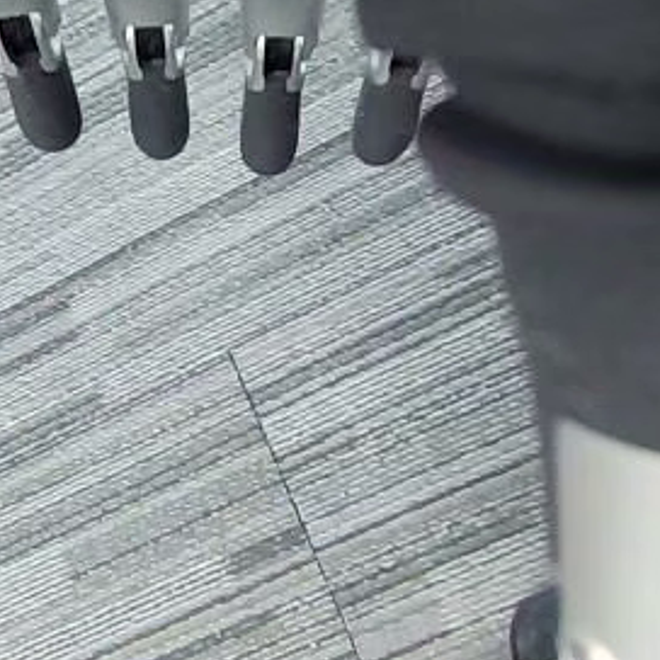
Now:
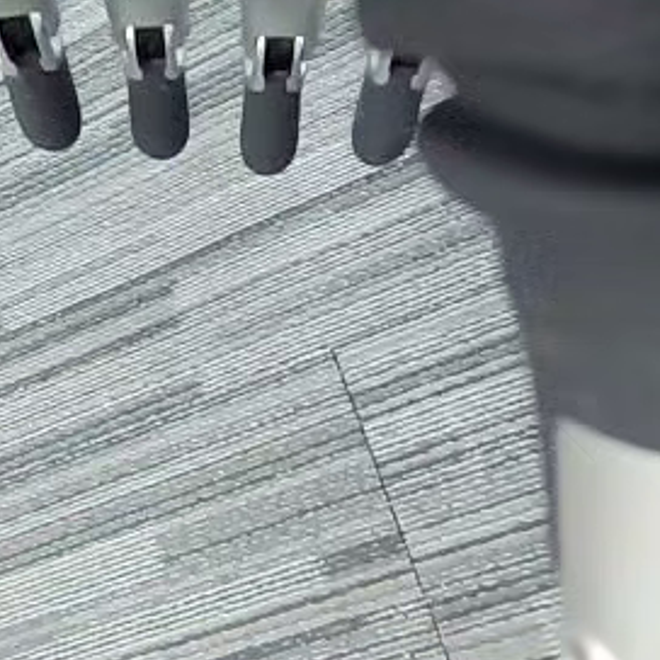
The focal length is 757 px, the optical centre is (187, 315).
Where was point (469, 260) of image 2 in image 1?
[352, 254]
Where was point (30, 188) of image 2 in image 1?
out of view
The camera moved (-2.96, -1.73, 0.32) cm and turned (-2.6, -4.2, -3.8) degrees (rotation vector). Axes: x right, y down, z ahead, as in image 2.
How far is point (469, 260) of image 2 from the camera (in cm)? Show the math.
In image 1: (352, 254)
Lens distortion: small
Without the rotation = (352, 254) rotated by (2.6, 4.2, 3.8) degrees = (417, 231)
Parallax in x = 417 − 469 = -52 px
Pixels from centre = 417 − 187 = 230 px
Depth = (focal length × move right − pixels from centre × move ahead) / parallax = (757 × (-2.96) − 230 × 0.32) / (-52) = (-2240.72 − 73.6) / (-52) = -2314.32 / (-52) = 44.5 cm
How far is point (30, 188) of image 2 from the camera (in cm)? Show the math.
In image 1: out of view, so can't triangulate
Depth ≈ 54.4 cm
